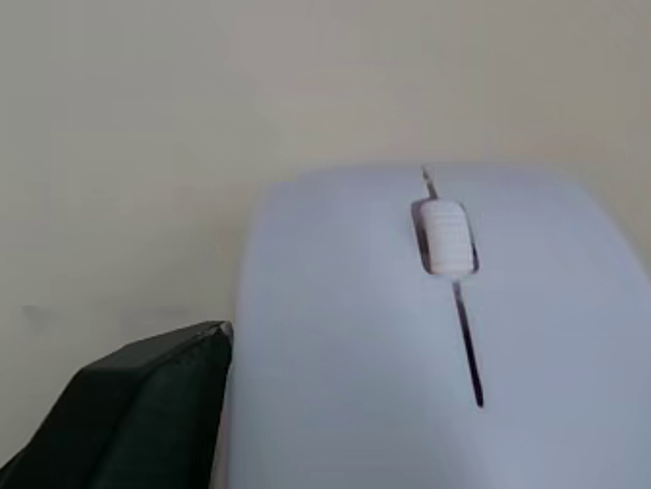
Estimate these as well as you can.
| the mouse at column 470, row 451 camera range | 7.5 cm |
| the surface at column 439, row 433 depth from viewpoint | 7.7 cm |
| the surface at column 279, row 385 depth from viewpoint | 8.7 cm |
| direct distance the mouse at column 470, row 451–the surface at column 563, row 230 | 3.8 cm |
| lens-to-surface at column 339, row 404 distance | 8.2 cm |
| measured depth of the surface at column 385, row 223 | 10.1 cm |
